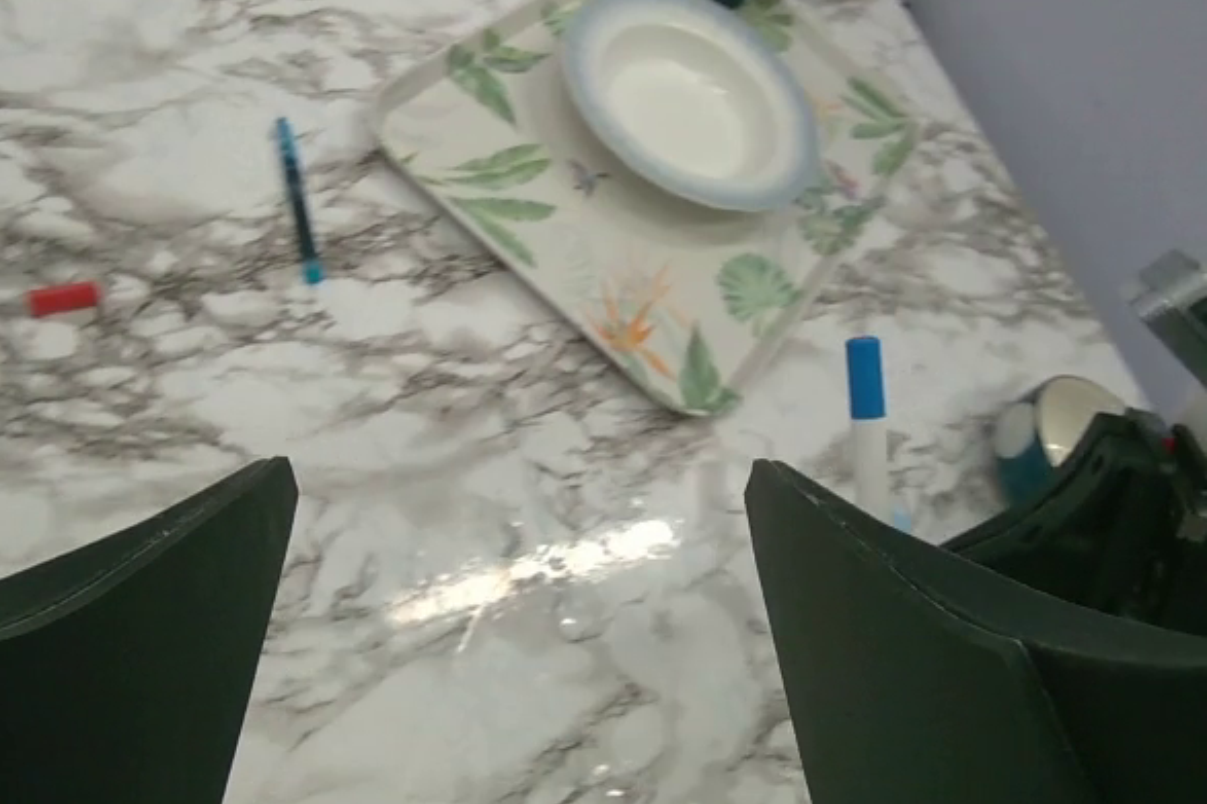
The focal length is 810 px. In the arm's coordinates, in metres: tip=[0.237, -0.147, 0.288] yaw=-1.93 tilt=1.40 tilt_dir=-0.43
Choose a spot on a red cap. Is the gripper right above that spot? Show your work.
Red cap: pixel (77, 295)
Going straight down, the gripper lands at: (328, 693)
Error right in the picture ≈ -0.149 m
Error up in the picture ≈ 0.179 m
Picture right, in the arm's axes = (cos(yaw), sin(yaw)) = (cos(-1.93), sin(-1.93)) = (-0.352, -0.936)
Picture up, in the arm's axes = (-sin(yaw), cos(yaw)) = (0.936, -0.352)
Move = error right * picture right + error up * picture up = -0.149 * (-0.352, -0.936) + 0.179 * (0.936, -0.352) = (0.220, 0.076) m
Target = tip + move = (0.237, -0.147) + (0.220, 0.076) = (0.457, -0.071) m
Distance to move = sqrt(0.220^2 + 0.076^2) = 0.233 m
Lined up (within 0.02 m)? 0.233 >= 0.02, so no
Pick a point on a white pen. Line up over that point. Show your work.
White pen: pixel (862, 350)
Going straight down, the gripper lands at: (328, 693)
Error right in the picture ≈ 0.152 m
Error up in the picture ≈ 0.098 m
Picture right, in the arm's axes = (cos(yaw), sin(yaw)) = (cos(-1.93), sin(-1.93)) = (-0.352, -0.936)
Picture up, in the arm's axes = (-sin(yaw), cos(yaw)) = (0.936, -0.352)
Move = error right * picture right + error up * picture up = 0.152 * (-0.352, -0.936) + 0.098 * (0.936, -0.352) = (0.038, -0.177) m
Target = tip + move = (0.237, -0.147) + (0.038, -0.177) = (0.275, -0.324) m
Distance to move = sqrt(0.038^2 + (-0.177)^2) = 0.181 m
Already lined up (within 0.02 m)? 0.181 >= 0.02, so no
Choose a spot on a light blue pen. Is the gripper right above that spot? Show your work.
Light blue pen: pixel (313, 270)
Going straight down, the gripper lands at: (328, 693)
Error right in the picture ≈ -0.039 m
Error up in the picture ≈ 0.223 m
Picture right, in the arm's axes = (cos(yaw), sin(yaw)) = (cos(-1.93), sin(-1.93)) = (-0.352, -0.936)
Picture up, in the arm's axes = (-sin(yaw), cos(yaw)) = (0.936, -0.352)
Move = error right * picture right + error up * picture up = -0.039 * (-0.352, -0.936) + 0.223 * (0.936, -0.352) = (0.222, -0.042) m
Target = tip + move = (0.237, -0.147) + (0.222, -0.042) = (0.459, -0.189) m
Distance to move = sqrt(0.222^2 + (-0.042)^2) = 0.226 m
Lined up (within 0.02 m)? 0.226 >= 0.02, so no
